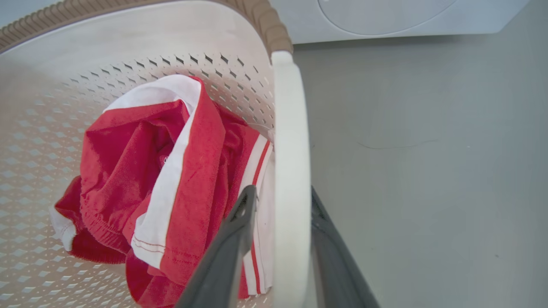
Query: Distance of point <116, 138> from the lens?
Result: Approx. 167 millimetres.
